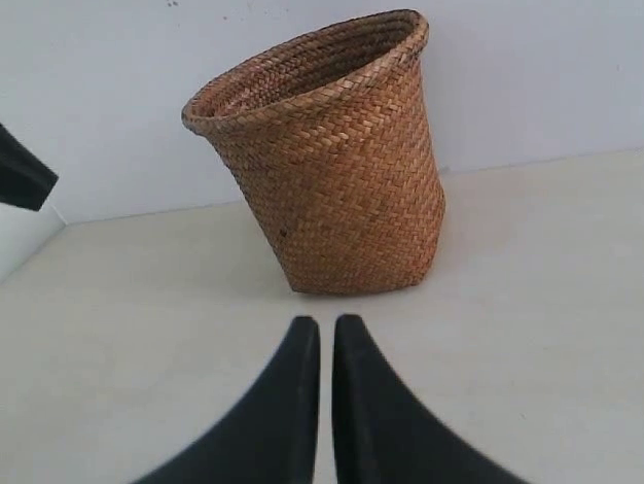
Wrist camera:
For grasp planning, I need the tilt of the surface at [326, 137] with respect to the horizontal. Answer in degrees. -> About 82 deg.
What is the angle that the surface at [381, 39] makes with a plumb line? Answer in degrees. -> About 15 deg.
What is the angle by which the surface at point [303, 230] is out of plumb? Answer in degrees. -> About 2 deg.
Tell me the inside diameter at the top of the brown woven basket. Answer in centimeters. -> About 24.1 centimetres.
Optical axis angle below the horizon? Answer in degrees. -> About 32 deg.
